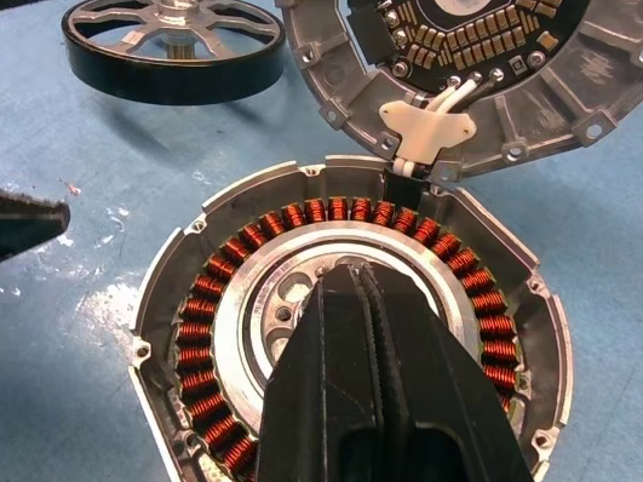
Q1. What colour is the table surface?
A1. Blue

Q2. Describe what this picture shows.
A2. A black gripper is held over an opened electric motor with a ring of copper coils, with a spoked wheel-like part and a cover carrying a circuit board lying nearby on a blue surface.

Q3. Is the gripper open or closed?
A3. The gripper looks closed, with its black fingers together.

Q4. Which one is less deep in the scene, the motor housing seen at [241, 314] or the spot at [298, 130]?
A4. The motor housing seen at [241, 314] is closer to the camera.

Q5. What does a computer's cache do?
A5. It keeps frequently used data close at hand so the computer can get to it faster.

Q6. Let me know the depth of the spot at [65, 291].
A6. 5.8 inches from the camera.

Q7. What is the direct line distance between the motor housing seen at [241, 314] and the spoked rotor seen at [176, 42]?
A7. Roughly 4.6 inches in a straight line.

